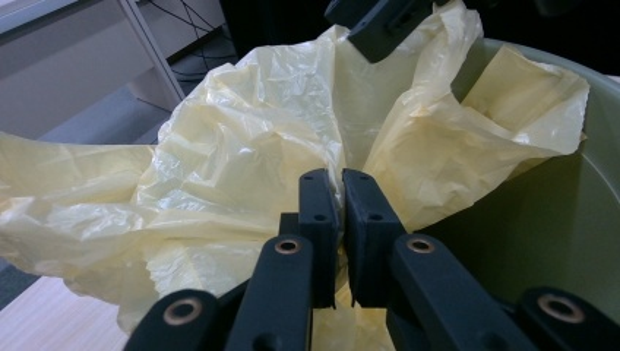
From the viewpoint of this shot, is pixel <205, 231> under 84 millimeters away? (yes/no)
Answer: No.
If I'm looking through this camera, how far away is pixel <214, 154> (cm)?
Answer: 17.3 centimeters.
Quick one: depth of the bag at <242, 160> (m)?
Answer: 0.162 meters.
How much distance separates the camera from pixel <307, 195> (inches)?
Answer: 3.7 inches.
